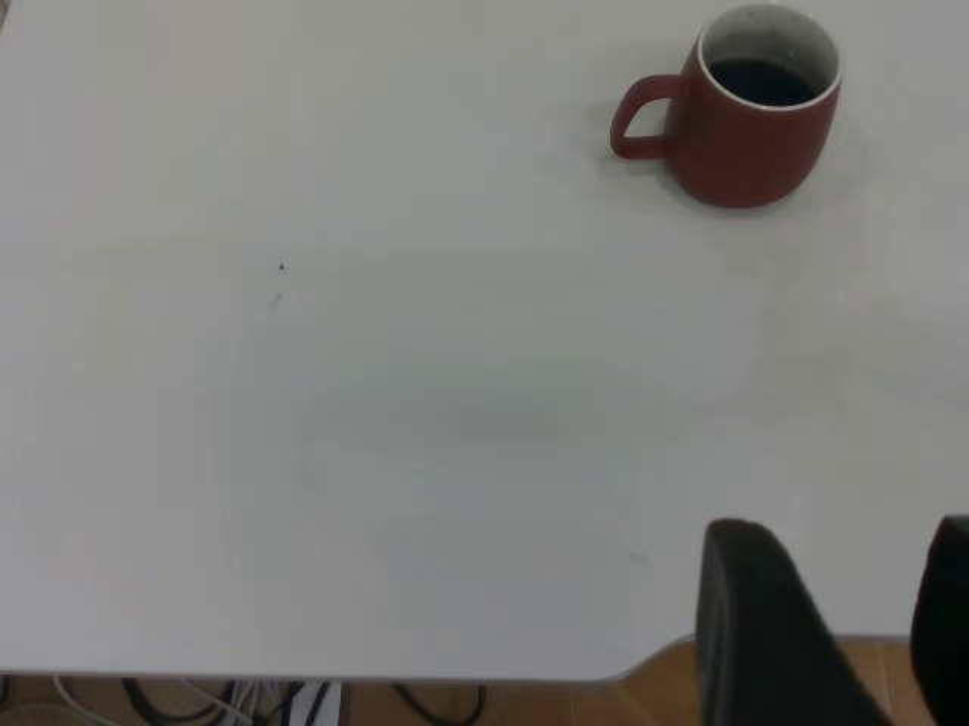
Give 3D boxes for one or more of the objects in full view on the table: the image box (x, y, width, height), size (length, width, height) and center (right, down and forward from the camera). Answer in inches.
- red mug: [610, 5, 232, 202], [4.7, 3.5, 3.3], [5.6, -5.6, 21.6] in

